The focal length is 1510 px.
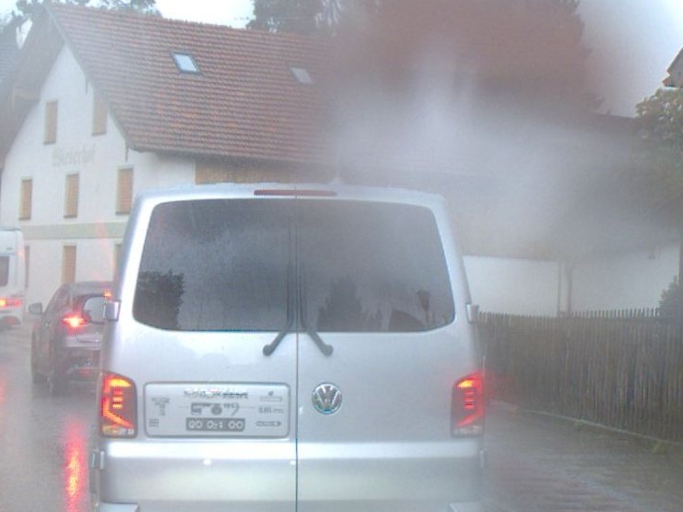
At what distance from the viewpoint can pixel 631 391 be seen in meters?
14.4

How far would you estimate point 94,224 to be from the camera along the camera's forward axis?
4464 centimetres

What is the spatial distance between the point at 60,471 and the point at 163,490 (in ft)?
1.48

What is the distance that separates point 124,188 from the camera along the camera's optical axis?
4318 centimetres

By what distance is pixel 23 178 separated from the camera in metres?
49.8

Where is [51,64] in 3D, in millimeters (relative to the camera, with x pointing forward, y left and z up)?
(47711, 9175, 5759)

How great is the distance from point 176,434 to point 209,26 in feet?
139

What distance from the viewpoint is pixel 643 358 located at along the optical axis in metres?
14.1

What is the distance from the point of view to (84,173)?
149 feet

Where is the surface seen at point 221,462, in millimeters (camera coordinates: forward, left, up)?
(6558, 524, -857)

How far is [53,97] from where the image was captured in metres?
47.8

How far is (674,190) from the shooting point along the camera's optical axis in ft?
106

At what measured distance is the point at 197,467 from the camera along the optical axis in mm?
6581

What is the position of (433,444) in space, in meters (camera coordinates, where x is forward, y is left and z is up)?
(6.72, -0.41, -0.80)
